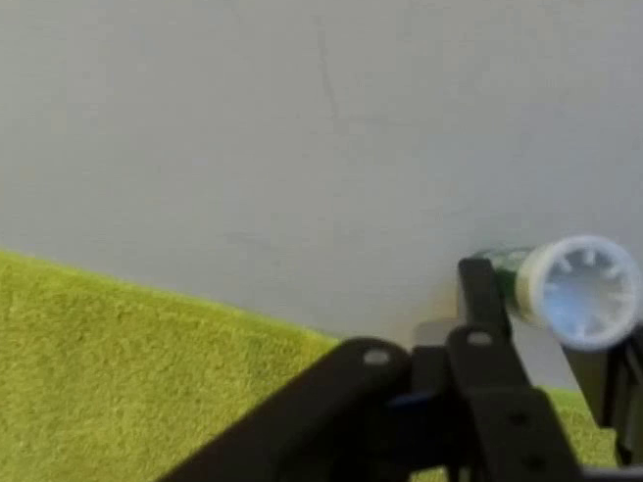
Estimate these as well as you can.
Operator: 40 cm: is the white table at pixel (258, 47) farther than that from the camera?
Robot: nope
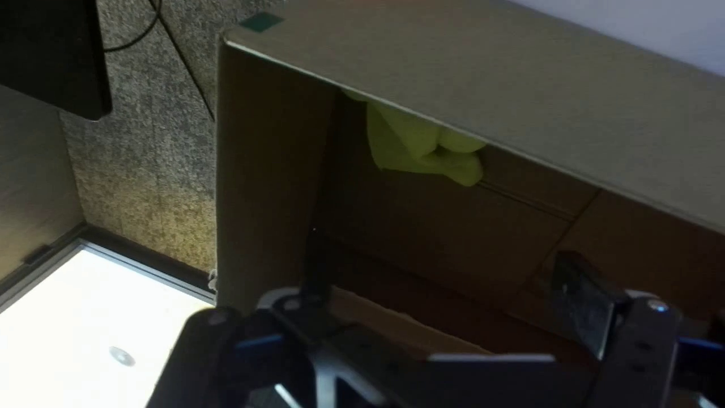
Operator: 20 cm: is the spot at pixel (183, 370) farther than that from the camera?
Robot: nope
